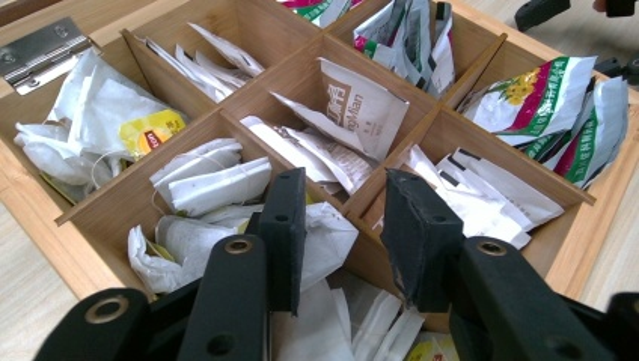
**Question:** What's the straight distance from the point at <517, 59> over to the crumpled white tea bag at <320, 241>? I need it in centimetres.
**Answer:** 16.2 centimetres

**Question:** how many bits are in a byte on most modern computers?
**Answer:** 8 bits

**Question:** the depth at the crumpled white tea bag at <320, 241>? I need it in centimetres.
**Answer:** 8.6 centimetres

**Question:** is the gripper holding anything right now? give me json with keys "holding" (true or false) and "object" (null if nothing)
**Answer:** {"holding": false, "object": null}

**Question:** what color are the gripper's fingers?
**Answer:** black

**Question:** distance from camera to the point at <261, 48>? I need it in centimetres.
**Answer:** 20.6 centimetres

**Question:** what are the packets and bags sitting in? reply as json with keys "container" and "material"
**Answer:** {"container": "box with compartments", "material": "wood"}

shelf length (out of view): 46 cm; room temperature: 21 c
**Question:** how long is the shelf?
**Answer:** 46 cm

